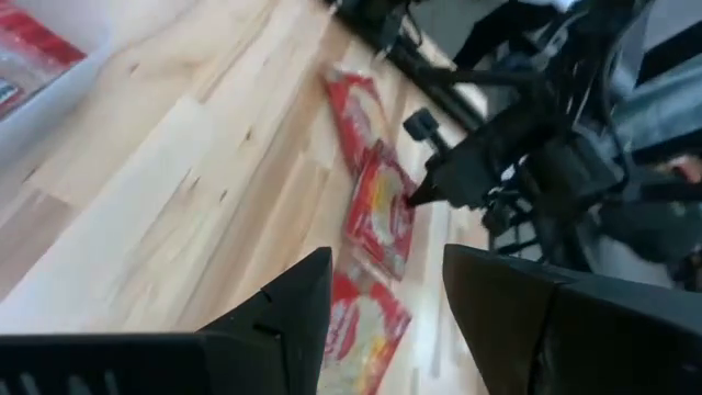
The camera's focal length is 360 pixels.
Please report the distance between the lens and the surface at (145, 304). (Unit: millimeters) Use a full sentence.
Measured from the camera, the surface at (145, 304) is 273 mm away.
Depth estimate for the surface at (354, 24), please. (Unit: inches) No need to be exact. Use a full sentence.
From the lens, the surface at (354, 24) is about 24 in away.
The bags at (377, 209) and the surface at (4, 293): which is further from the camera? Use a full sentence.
Of the bags at (377, 209) and the surface at (4, 293), the more remote from the camera is the bags at (377, 209).
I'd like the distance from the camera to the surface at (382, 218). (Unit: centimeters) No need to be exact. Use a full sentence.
The surface at (382, 218) sits 47 cm from the camera.
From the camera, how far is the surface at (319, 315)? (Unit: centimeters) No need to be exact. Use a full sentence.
Looking through the camera, the surface at (319, 315) is about 9 cm away.
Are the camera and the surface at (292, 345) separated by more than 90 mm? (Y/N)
N.
